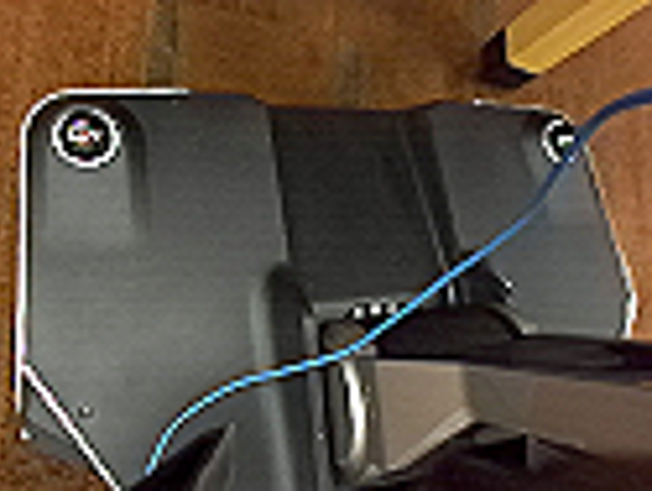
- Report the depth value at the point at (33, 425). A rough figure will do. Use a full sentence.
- The distance between the lens and the point at (33, 425) is 14 inches.
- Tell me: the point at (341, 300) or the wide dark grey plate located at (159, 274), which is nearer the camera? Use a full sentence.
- Checking the point at (341, 300) against the wide dark grey plate located at (159, 274), the one with less depth is the wide dark grey plate located at (159, 274).
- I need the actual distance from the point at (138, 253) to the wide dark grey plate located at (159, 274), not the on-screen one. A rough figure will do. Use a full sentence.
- Taking depth into account, the point at (138, 253) and the wide dark grey plate located at (159, 274) are 1 inch apart.
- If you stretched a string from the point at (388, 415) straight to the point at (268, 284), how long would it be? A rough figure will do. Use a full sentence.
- The Euclidean distance from the point at (388, 415) to the point at (268, 284) measures 6 inches.
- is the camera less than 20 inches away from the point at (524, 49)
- no
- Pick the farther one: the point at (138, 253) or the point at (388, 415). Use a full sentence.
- Ranking the point at (138, 253) and the point at (388, 415) by depth, the farther comes out as the point at (138, 253).
